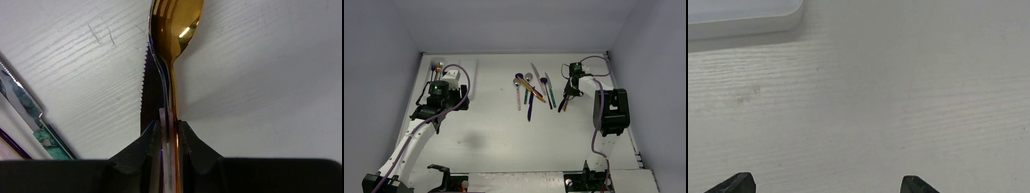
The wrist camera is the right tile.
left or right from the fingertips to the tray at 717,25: Left
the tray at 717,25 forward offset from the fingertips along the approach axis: 6.3 inches
